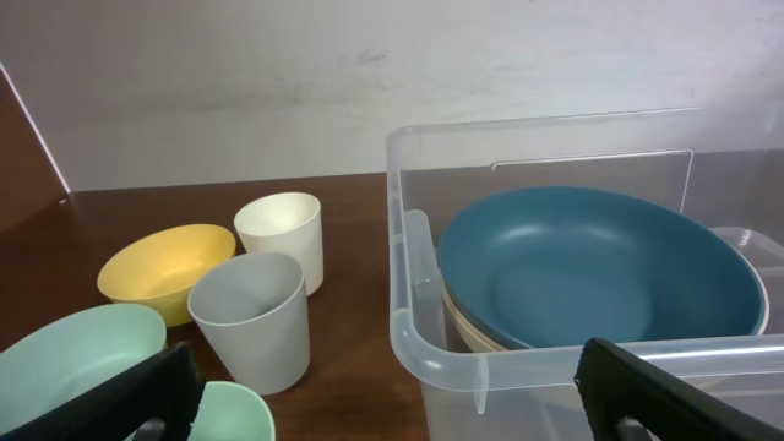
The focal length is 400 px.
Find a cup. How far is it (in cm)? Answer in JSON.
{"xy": [278, 221], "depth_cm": 37.8}
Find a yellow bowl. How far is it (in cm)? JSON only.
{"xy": [151, 275], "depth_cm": 40.1}
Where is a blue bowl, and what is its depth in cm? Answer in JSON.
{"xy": [576, 263], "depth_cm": 34.7}
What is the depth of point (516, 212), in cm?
36.3
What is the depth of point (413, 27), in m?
0.53
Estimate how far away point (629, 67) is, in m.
0.55
